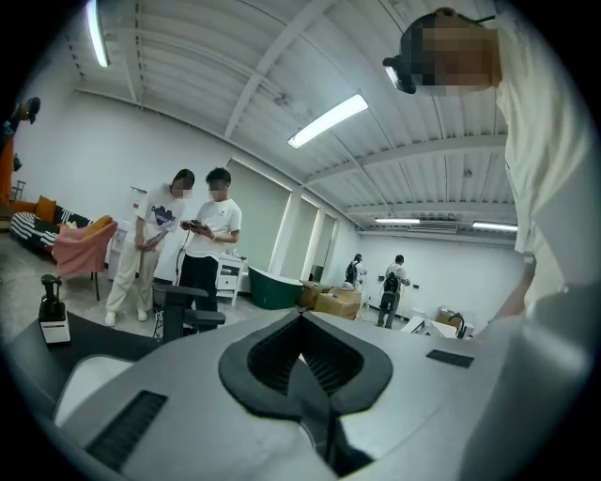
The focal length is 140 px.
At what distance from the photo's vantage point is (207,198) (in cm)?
233.2

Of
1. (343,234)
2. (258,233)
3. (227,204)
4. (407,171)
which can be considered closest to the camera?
(227,204)

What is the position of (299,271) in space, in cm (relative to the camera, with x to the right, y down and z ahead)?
(-4.5, 85.4, 388.9)

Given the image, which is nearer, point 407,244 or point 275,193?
point 275,193

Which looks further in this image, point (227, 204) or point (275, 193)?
point (275, 193)

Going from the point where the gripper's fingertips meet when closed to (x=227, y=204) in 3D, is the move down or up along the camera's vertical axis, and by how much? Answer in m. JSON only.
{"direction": "up", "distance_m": 0.421}

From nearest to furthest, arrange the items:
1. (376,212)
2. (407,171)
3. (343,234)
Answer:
(407,171)
(376,212)
(343,234)

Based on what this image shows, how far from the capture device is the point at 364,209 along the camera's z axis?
390.3 centimetres

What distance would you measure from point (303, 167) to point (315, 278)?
3.187 metres

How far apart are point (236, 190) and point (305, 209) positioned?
1869mm

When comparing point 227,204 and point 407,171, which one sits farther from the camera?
point 407,171

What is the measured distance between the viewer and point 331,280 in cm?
457.9

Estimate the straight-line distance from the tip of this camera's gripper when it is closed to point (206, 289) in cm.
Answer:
138.5

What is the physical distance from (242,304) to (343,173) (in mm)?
3099

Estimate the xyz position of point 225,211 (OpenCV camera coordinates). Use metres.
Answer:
(-0.717, -0.286, 1.244)

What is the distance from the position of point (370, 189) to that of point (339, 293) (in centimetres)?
253.2

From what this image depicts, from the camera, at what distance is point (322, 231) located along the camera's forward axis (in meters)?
4.322

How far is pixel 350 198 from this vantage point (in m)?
3.821

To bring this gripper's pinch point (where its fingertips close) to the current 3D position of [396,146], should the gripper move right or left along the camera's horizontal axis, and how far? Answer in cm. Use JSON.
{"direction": "right", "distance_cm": 143.7}

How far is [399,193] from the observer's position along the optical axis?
2769mm

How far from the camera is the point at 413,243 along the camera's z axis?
3871mm

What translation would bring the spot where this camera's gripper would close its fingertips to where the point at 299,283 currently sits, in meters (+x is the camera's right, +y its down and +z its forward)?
(-0.044, 0.895, 3.013)

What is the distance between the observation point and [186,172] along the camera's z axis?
3.262 ft

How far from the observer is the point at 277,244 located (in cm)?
334.2

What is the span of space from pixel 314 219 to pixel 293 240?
937 mm

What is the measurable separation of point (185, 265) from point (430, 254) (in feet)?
18.248

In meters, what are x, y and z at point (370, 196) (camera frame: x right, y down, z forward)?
(1.822, -1.172, 3.370)
